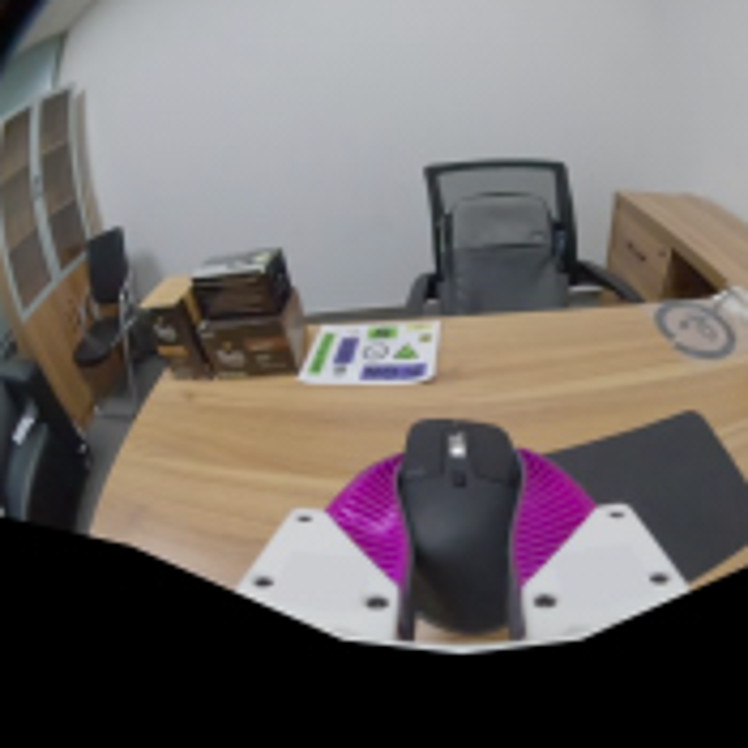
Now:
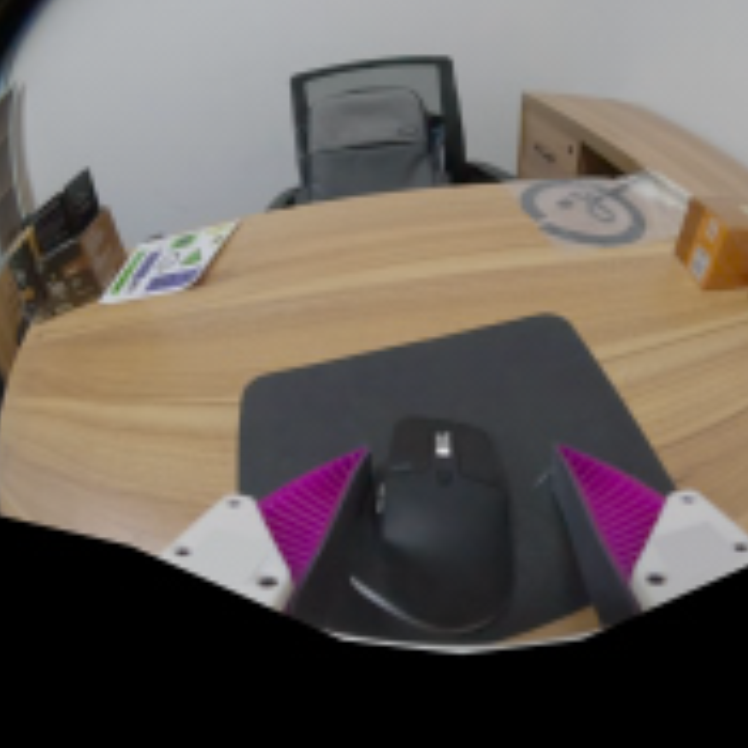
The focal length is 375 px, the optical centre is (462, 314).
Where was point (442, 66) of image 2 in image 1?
[557, 171]
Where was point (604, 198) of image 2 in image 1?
[708, 318]
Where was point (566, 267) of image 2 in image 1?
[694, 377]
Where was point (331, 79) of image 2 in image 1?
[462, 174]
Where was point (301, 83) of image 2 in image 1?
[433, 174]
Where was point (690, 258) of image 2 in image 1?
out of view
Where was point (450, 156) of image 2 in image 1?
[567, 256]
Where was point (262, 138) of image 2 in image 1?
[368, 210]
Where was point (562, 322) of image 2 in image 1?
[699, 416]
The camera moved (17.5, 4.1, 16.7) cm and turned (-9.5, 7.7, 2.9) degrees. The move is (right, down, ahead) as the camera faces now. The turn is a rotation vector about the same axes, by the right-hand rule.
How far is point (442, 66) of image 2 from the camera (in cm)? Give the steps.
Same point in image 1: (557, 171)
Lens distortion: too large to triangulate
Estimated depth ≈ 82.1 cm
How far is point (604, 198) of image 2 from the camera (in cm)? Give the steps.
Same point in image 1: (708, 318)
Lens distortion: too large to triangulate
Estimated depth ≈ 46.1 cm
